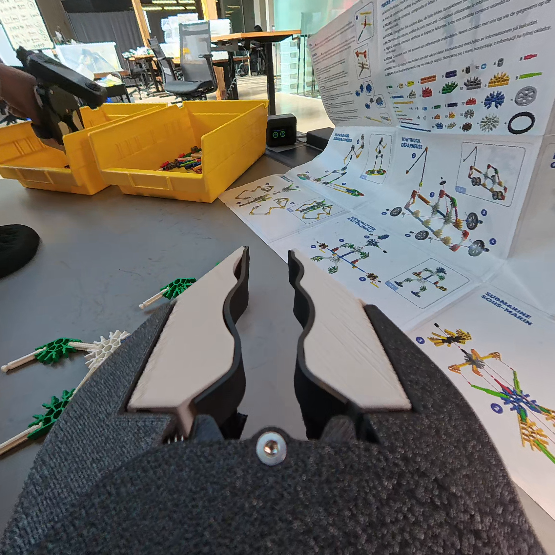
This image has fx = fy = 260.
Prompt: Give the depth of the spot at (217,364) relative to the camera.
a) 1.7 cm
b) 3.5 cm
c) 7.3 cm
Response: c

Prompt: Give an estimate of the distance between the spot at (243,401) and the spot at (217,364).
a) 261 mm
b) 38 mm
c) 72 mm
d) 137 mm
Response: d

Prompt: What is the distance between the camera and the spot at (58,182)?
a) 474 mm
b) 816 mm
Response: a

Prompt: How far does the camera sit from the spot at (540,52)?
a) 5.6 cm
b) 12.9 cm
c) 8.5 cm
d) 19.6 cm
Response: d

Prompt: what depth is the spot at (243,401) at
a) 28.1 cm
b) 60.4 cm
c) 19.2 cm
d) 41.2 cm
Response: c

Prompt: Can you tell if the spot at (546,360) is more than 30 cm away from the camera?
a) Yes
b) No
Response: b

